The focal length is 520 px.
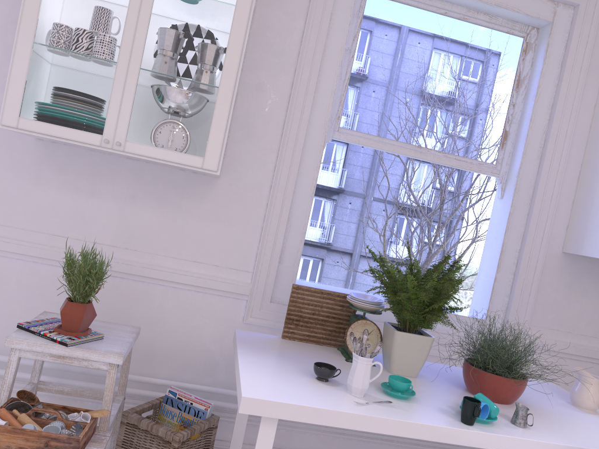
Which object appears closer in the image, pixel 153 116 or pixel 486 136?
pixel 153 116

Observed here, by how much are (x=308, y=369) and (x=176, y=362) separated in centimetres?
87

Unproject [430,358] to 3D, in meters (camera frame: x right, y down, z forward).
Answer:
(0.66, 0.68, 2.64)

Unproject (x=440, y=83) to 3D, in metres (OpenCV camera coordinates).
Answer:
(0.73, -0.74, 2.71)

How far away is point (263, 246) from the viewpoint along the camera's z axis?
2471 millimetres

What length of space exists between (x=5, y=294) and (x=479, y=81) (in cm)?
253

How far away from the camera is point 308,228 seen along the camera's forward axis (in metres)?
5.90

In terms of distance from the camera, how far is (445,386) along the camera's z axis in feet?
6.56

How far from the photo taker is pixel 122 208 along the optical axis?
93.5 inches

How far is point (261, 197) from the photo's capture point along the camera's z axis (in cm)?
247

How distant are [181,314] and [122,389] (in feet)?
1.37

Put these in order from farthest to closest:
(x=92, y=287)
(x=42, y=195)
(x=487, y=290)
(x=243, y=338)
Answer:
(x=487, y=290)
(x=42, y=195)
(x=243, y=338)
(x=92, y=287)

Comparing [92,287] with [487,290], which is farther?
[487,290]

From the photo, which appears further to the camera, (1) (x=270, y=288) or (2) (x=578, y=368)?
(1) (x=270, y=288)

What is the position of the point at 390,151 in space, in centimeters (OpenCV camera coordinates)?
(46, -38, 268)

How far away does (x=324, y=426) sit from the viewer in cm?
258

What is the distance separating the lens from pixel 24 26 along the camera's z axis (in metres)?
1.90

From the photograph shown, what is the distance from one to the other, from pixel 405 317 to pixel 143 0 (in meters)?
1.55

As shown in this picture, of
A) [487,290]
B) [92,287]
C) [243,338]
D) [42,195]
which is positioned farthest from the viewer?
[487,290]

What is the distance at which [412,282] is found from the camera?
192cm

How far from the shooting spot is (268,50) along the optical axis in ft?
7.96

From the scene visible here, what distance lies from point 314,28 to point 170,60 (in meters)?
0.79

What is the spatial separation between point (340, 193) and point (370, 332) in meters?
3.90
